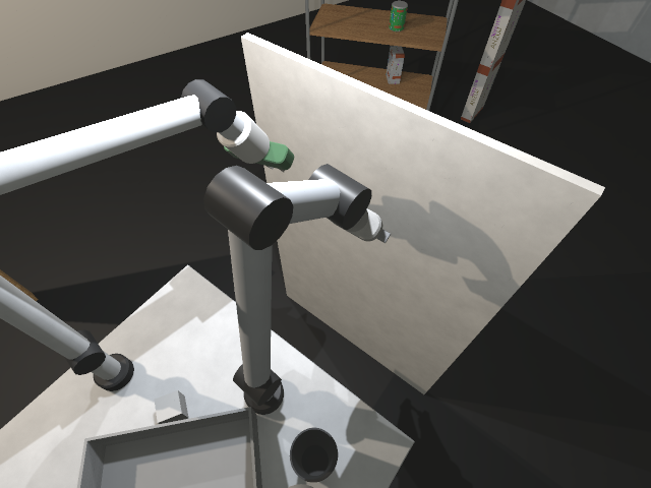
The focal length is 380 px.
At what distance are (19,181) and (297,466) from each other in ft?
2.05

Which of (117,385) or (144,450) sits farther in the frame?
(117,385)

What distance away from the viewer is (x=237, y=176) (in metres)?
0.39

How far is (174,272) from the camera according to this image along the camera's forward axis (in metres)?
1.83

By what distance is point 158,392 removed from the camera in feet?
2.75

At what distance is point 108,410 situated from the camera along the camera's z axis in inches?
32.17

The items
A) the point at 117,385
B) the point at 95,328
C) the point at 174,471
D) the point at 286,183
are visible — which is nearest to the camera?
the point at 286,183

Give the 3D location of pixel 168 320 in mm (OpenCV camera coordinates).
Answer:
(-383, 187, 933)

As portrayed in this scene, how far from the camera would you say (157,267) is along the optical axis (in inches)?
72.62

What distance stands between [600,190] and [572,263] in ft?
5.08

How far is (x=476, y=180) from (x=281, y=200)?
42.2 cm

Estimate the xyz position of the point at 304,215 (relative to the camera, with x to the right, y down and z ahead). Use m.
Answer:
(-0.024, -0.033, 0.441)

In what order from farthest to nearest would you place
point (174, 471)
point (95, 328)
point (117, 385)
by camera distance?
point (95, 328) > point (117, 385) > point (174, 471)

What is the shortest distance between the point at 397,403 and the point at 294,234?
2.601 feet

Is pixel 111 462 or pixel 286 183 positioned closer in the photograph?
pixel 286 183

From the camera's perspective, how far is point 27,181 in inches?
17.92

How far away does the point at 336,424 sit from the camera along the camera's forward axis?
802 mm

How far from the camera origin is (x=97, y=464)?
0.74m

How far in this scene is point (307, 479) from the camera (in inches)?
25.80

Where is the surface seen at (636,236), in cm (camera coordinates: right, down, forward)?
(158.9, -3.9, 195.7)

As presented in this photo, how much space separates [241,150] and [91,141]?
0.24 m

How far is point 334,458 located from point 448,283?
0.46 m

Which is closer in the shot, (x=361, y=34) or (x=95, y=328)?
(x=95, y=328)
